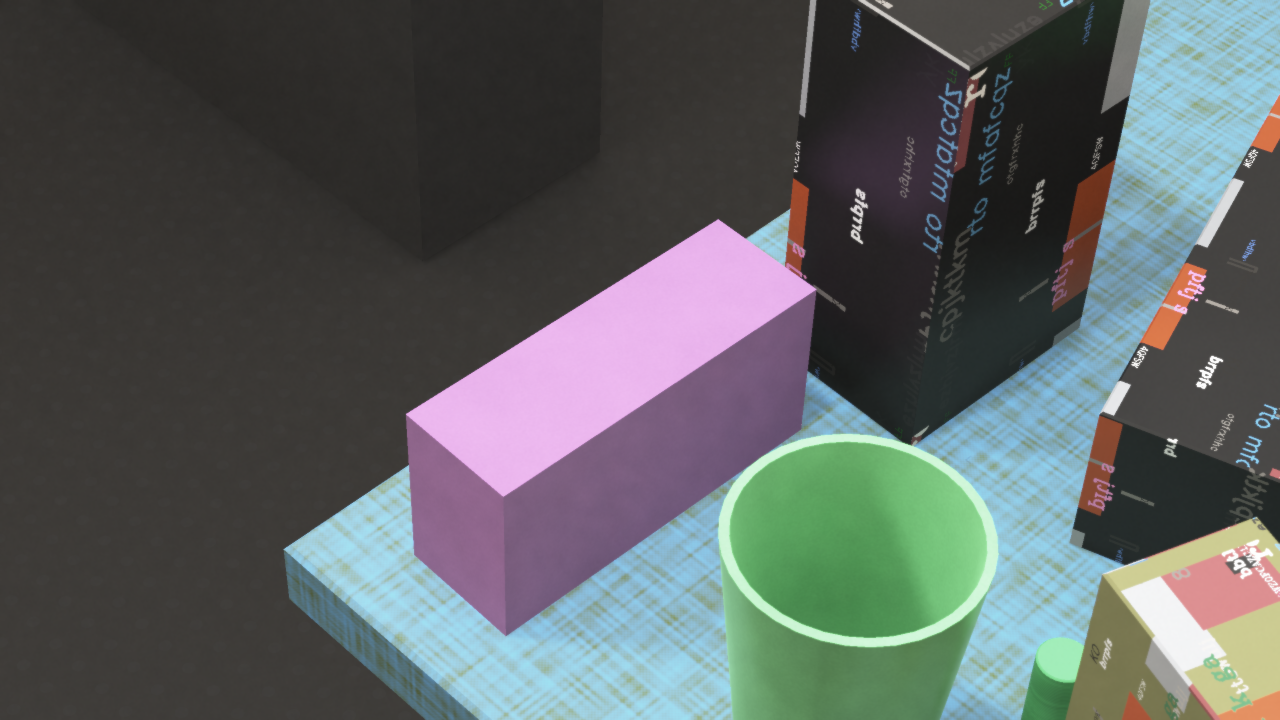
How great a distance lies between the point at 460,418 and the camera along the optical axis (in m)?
0.76

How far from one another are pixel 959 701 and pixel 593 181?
138.7 centimetres

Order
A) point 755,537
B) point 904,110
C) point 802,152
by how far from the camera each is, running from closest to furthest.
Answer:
point 755,537, point 904,110, point 802,152

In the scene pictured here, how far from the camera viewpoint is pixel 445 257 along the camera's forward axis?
2.05 meters

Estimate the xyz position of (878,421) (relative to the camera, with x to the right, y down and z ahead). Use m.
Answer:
(0.084, 0.022, 0.855)

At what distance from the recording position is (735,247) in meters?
0.82

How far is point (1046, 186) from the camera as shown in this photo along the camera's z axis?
31.87 inches

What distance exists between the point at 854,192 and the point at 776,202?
4.315ft

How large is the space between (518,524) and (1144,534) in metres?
0.21

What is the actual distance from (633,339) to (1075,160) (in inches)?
6.35

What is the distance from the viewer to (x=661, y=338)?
0.79 metres

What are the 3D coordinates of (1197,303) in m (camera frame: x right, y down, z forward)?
(0.185, -0.019, 0.811)

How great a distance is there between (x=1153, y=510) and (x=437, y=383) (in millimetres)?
1204

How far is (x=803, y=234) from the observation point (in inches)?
32.87

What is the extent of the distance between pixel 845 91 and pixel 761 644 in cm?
20.3

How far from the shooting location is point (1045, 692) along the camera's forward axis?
72.2 cm

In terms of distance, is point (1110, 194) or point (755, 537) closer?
point (755, 537)

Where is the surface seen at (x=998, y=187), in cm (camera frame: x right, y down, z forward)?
(11.5, -5.6, 78.5)

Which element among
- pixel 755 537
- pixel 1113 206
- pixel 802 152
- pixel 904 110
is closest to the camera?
pixel 755 537

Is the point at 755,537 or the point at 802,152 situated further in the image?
the point at 802,152

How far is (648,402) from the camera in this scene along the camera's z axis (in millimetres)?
768

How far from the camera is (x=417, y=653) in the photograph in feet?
2.56
